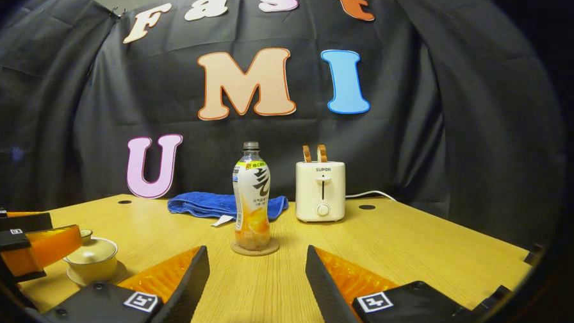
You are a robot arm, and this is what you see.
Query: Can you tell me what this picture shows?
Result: An open gripper with orange pads faces a light wooden table with a drink bottle, a white toaster and a blue cloth on it, in front of a black curtain decorated with colorful letters.
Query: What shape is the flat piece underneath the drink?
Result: It is round, like a thin disc.
Query: Which is farther away in this picture, the round coaster at (255, 248) or the white toaster at (321, 190)?
Result: the white toaster
Query: I want to know how far the folded blue towel at (209, 204) is from the camera. (in cm)
Result: 57.8 cm
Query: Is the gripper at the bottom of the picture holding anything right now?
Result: No, its jaws are open and there is nothing between them.
Query: Checking: how far is the point at (319, 275) from my camera right now, in cm?
Result: 11.3 cm
